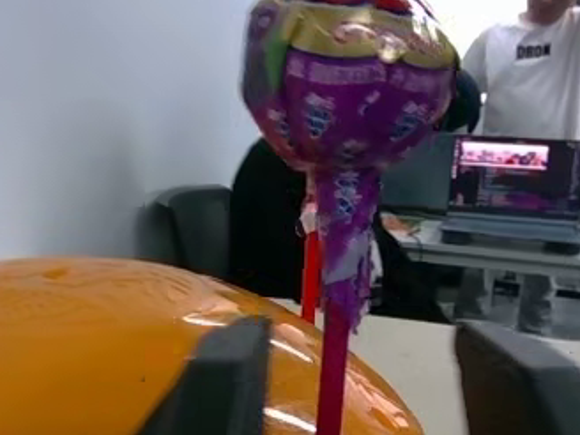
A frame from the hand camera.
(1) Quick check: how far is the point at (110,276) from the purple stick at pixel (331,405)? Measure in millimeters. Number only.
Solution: 78
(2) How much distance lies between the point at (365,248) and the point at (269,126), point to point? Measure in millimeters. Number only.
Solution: 20
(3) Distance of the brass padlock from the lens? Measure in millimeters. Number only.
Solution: Brass padlock not found
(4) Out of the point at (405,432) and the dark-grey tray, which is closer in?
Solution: Dark-grey tray not visible
